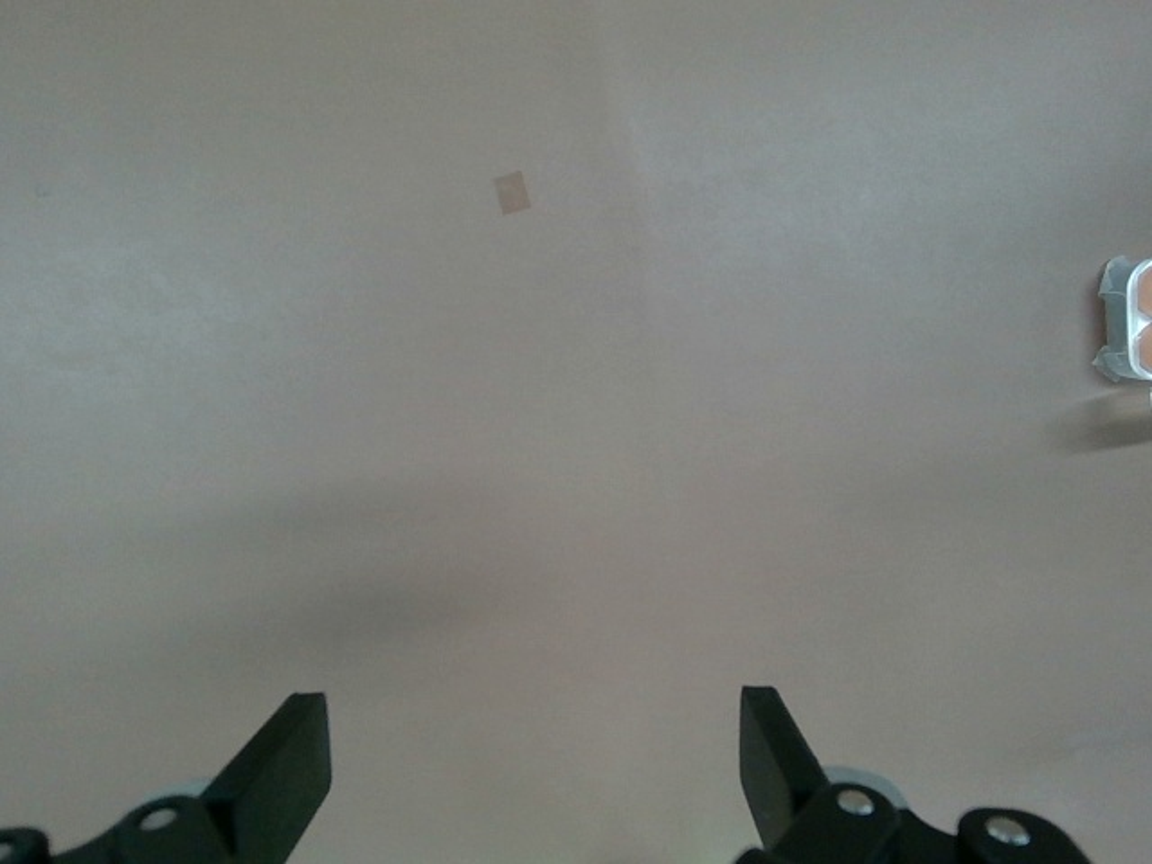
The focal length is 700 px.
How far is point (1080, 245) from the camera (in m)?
0.578
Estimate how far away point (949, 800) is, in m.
0.655
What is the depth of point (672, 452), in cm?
59.8
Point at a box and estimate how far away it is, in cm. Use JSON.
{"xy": [1124, 321], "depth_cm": 56.5}
